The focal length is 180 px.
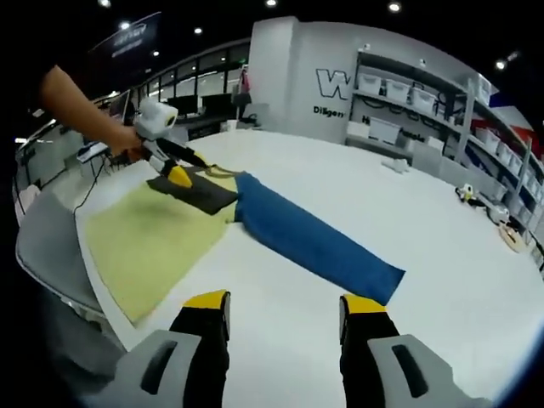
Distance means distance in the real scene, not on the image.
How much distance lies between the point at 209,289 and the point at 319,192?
33.6cm

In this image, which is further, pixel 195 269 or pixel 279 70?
pixel 279 70

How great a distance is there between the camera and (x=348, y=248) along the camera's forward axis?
10.93 inches

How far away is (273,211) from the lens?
1.147 feet

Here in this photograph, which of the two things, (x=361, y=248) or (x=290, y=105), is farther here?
(x=290, y=105)

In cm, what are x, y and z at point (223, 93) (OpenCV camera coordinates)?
(-117.1, -239.9, 292.4)

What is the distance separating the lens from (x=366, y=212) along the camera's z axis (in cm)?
38.1

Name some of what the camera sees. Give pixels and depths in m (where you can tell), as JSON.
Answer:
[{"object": "black sleeve", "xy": [200, 194], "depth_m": 0.382}, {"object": "grey chair", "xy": [47, 255]}, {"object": "blue sleeve", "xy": [314, 242], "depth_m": 0.285}]

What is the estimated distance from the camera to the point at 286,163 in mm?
600

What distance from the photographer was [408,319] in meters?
0.166

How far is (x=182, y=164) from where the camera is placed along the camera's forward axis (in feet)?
1.852

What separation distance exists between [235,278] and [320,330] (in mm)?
126

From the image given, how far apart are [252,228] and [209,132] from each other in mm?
2479

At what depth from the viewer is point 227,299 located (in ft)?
0.306

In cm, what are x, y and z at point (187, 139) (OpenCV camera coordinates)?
(-124.3, -95.7, 199.3)

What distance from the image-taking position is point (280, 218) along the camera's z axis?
1.093 feet

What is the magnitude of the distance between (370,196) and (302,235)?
0.267 metres
